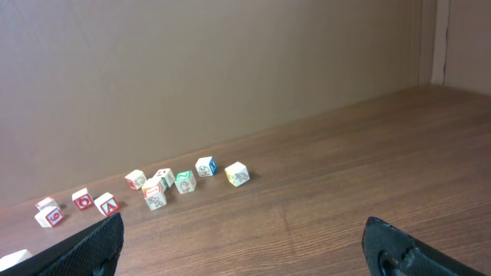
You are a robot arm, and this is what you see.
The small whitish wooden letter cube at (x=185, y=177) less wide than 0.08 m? yes
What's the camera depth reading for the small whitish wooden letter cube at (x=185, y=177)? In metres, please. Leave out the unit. 0.477
